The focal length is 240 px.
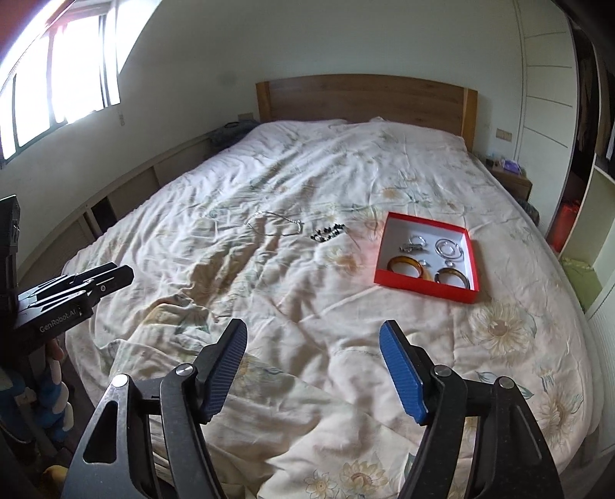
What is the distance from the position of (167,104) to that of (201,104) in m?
0.41

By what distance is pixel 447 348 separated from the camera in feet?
1.02

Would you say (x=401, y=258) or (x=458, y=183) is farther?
(x=458, y=183)

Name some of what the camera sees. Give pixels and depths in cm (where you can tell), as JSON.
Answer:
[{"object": "dark beaded bracelet", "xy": [328, 232]}, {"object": "window", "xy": [57, 76]}, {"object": "nightstand", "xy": [511, 176]}, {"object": "thin silver chain necklace", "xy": [275, 227]}, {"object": "red-walled tray", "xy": [423, 285], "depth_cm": 39.0}]

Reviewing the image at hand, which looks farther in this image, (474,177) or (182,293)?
(474,177)

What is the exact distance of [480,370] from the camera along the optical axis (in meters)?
0.27

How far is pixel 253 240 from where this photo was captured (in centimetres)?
55.6

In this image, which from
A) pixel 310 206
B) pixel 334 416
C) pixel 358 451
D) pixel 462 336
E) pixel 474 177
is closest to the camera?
pixel 358 451

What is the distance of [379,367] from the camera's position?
0.30 m

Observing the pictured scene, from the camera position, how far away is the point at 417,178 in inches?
32.37

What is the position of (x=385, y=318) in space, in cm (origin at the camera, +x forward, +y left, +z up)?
(37.4, -12.0, -9.4)

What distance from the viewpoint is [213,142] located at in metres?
1.85

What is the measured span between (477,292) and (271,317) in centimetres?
37.3

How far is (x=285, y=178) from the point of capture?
2.798ft

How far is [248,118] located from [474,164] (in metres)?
1.95

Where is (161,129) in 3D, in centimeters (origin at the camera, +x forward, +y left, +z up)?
(132.1, 115.4, 100.3)

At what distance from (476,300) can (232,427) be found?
46.0cm

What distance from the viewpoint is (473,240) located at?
0.49 m
